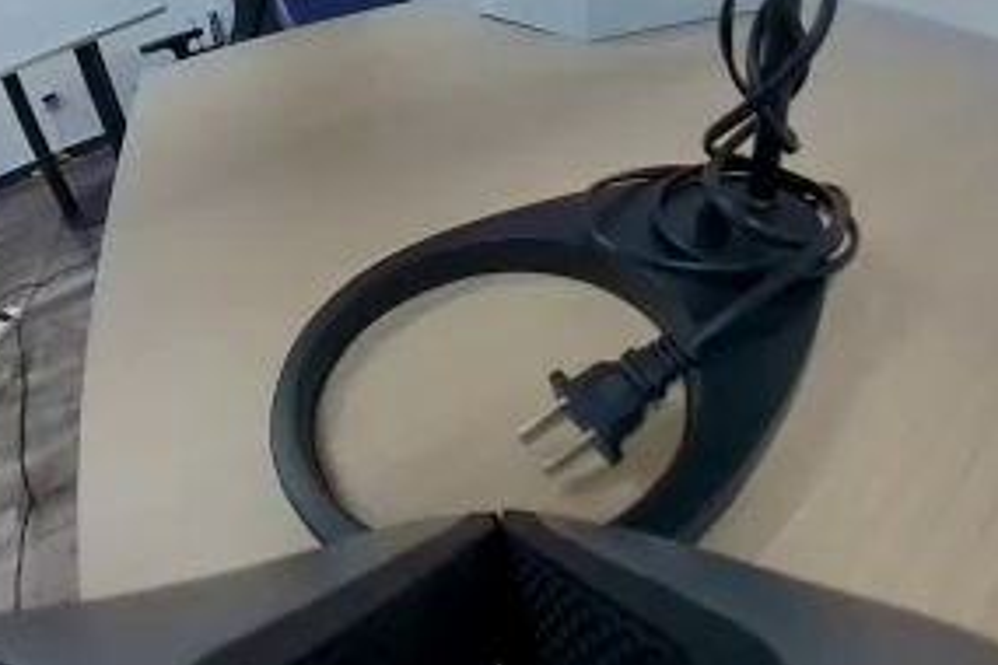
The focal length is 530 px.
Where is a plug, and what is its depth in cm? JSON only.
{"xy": [614, 393], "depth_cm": 14.3}
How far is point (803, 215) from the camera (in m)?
0.191
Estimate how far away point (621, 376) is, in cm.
14.6
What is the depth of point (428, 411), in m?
0.163
